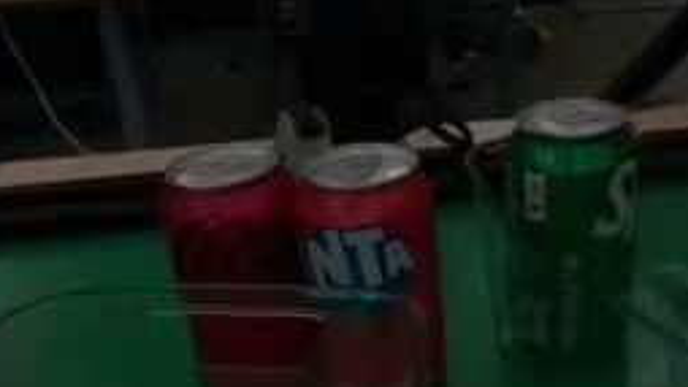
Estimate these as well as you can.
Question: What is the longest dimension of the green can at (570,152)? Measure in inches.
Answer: 5.2 in.

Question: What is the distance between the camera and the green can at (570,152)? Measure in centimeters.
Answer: 42.2 cm.

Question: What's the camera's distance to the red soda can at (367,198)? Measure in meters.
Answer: 0.390 m.

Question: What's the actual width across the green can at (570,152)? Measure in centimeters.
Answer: 6.6 cm.

